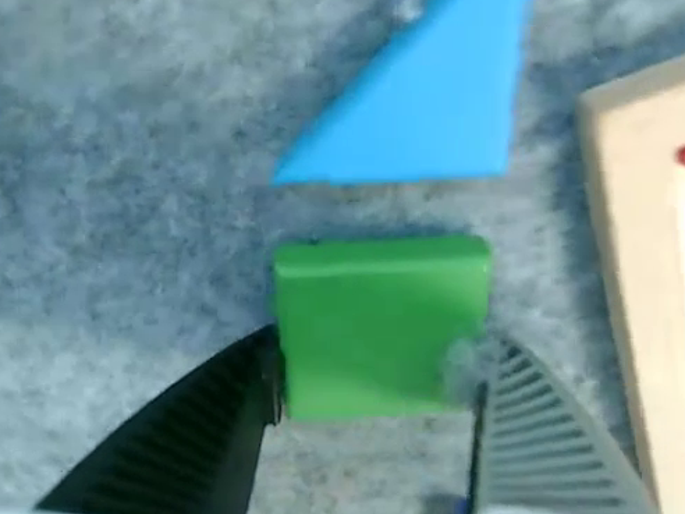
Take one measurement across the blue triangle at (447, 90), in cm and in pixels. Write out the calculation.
Physical size ≈ 2.2 cm
Edge pixels: (393, 40), (508, 146)
Apparent size = √((508 − 393)² + (146 − 40)²) = 156 px
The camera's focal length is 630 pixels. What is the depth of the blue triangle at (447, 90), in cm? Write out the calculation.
Distance from the camera = focal length × physical size ÷ apparent size = 630 × 2.2 ÷ 156 = 8.9 cm
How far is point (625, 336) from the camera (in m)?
0.109
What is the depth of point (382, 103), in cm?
8.6
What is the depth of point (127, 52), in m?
0.091
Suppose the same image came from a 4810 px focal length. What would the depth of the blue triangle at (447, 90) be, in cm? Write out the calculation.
Distance from the camera = focal length × physical size ÷ apparent size = 4810 × 2.2 ÷ 156 = 67.8 cm
